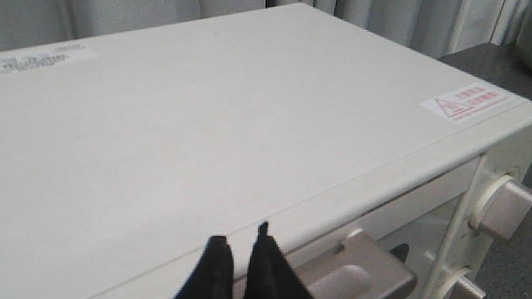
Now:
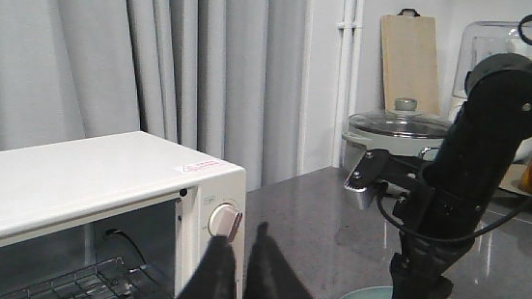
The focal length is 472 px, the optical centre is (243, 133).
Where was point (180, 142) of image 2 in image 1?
[313, 4]
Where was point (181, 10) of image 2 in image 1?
out of view
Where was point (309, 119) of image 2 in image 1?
out of view
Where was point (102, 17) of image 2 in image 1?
out of view
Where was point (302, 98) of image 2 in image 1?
out of view
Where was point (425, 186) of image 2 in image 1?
out of view
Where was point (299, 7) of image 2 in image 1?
out of view
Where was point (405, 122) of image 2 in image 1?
out of view
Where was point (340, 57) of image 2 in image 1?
out of view
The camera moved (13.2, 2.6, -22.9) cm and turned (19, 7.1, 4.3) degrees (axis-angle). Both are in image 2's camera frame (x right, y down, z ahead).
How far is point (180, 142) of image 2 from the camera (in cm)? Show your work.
In image 1: (313, 4)
Lens distortion: small
Corrected for the turn = (313, 4) rotated by (-19, -7.1, -4.3) degrees = (249, 162)
Parallax in x = 249 - 180 = 69 px
Pixels from centre = 249 - 243 = 6 px
Depth = (focal length * move right - pixels from centre * move ahead) / parallax = (472 * 13.2 - 6 * (-22.9)) / 69 = (6230.4 - (-137.4)) / 69 = 6367.8 / 69 = 92.3 cm
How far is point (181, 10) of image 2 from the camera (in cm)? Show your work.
In image 1: out of view, so can't triangulate
Depth by eye ≈ 85.4 cm
